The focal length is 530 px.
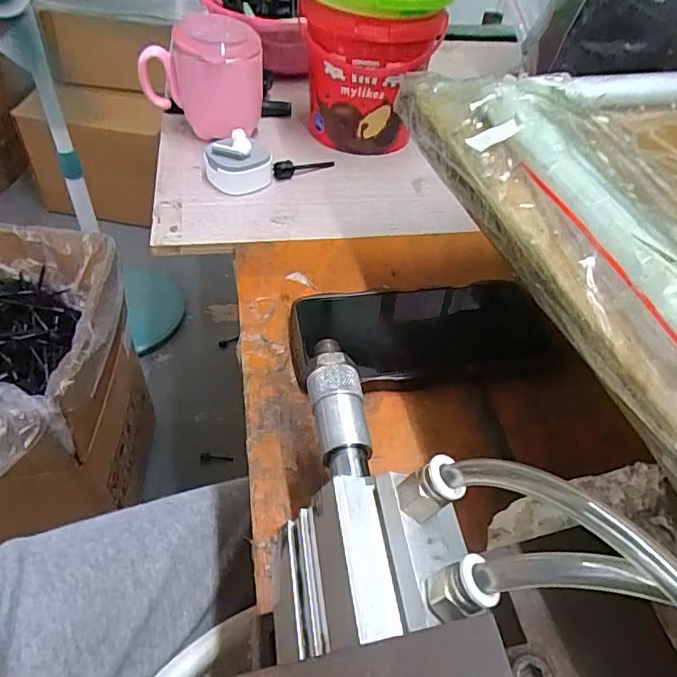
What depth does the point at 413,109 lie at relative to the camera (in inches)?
11.97

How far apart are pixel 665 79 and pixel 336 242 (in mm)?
239

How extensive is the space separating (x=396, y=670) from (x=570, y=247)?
0.153m

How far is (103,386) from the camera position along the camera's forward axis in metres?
0.818

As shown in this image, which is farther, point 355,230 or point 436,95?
point 355,230

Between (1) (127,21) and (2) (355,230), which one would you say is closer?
(2) (355,230)

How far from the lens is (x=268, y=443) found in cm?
29.4

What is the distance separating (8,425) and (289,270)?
39.9 cm

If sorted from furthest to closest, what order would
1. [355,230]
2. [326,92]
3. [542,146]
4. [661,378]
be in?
1. [326,92]
2. [355,230]
3. [542,146]
4. [661,378]

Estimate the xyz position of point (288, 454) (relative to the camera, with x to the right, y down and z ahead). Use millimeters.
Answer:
(-27, 63, 291)

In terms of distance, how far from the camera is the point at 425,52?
465mm

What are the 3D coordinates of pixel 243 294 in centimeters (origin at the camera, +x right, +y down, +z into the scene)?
(-6.7, -3.2, 37.6)

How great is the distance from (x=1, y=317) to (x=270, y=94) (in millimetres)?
537

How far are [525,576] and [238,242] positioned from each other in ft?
1.097

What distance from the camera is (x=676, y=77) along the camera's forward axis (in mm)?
310

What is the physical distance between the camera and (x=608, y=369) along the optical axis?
6.61 inches

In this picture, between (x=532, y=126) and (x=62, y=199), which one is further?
(x=62, y=199)

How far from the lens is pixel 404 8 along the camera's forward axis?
0.432m

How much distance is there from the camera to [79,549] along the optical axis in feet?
1.277

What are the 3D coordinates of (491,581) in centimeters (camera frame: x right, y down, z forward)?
(4.2, 6.7, 14.8)

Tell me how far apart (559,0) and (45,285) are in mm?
815

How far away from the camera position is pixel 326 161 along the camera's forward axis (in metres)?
0.511

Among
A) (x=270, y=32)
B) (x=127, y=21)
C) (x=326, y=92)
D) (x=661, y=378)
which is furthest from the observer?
(x=127, y=21)
